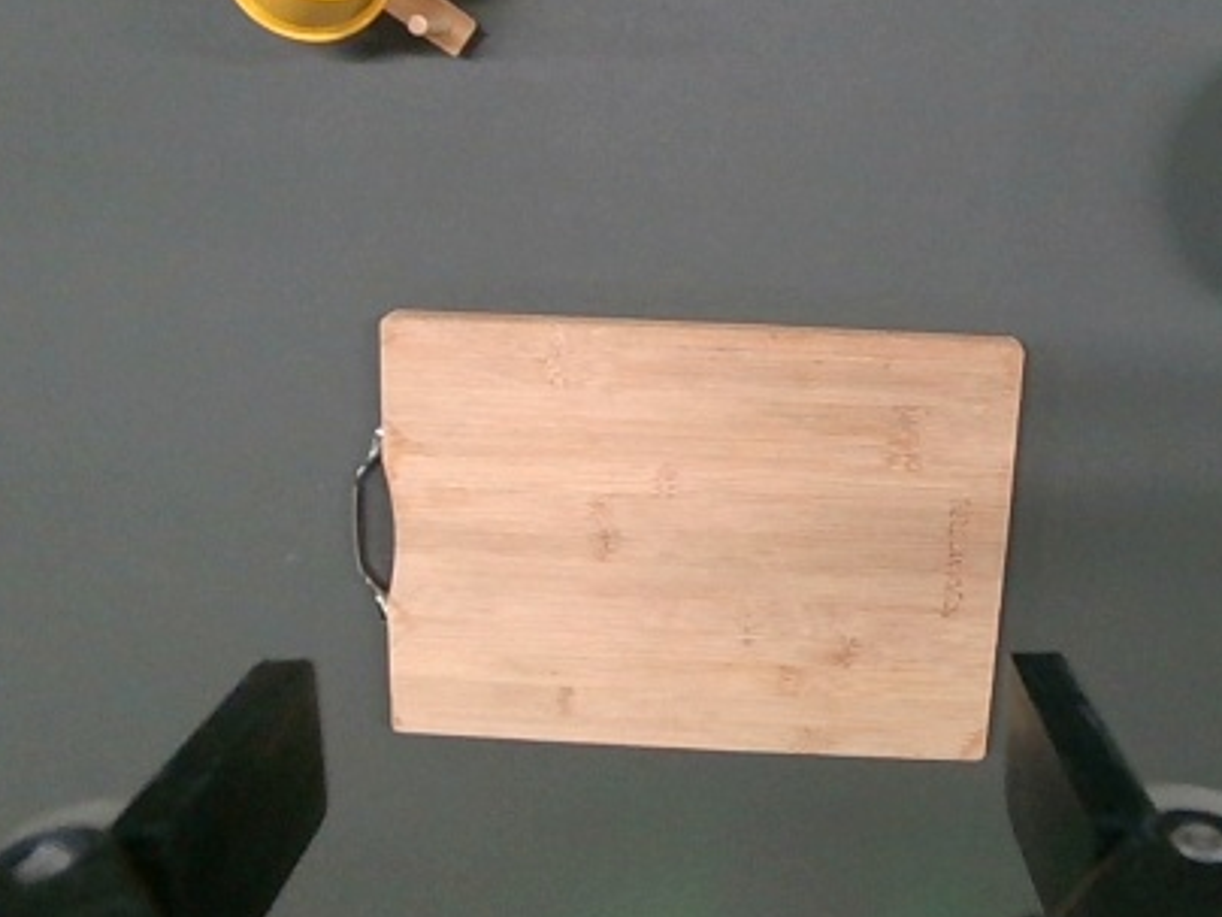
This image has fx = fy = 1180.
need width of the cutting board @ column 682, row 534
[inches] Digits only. 12.7
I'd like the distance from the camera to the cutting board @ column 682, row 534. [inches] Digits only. 24.5
